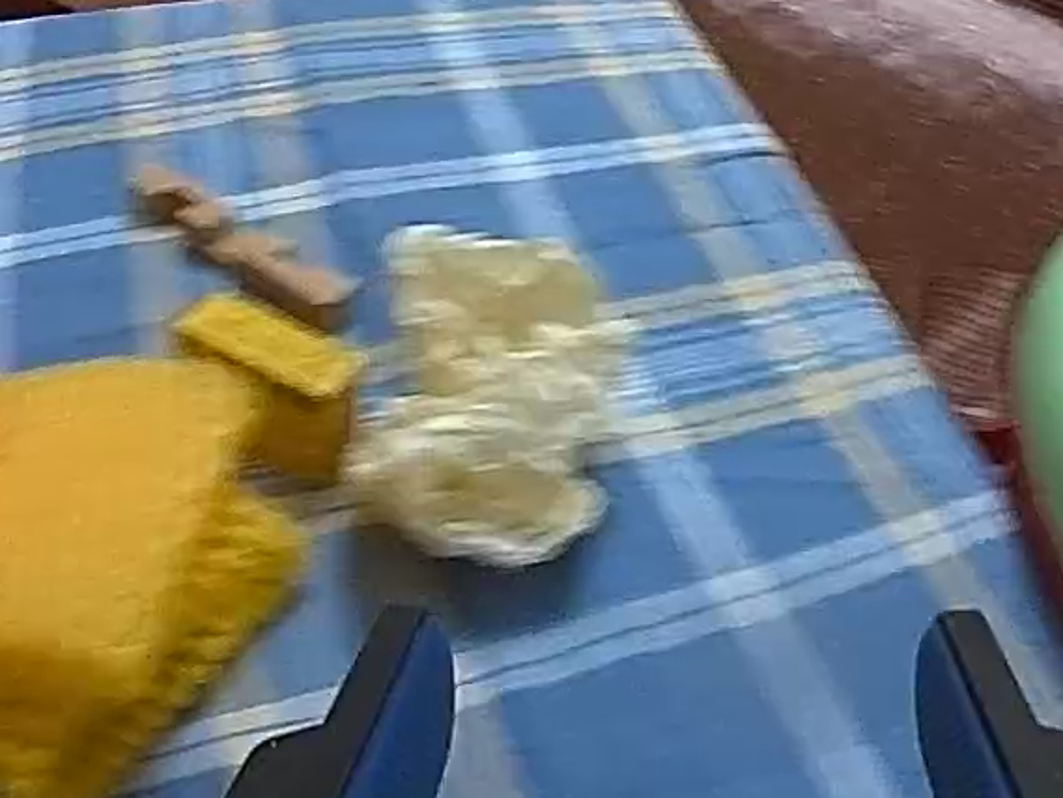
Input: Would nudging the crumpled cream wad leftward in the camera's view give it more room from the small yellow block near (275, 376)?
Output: no
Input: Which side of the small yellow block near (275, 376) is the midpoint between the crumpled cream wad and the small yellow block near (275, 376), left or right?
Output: right
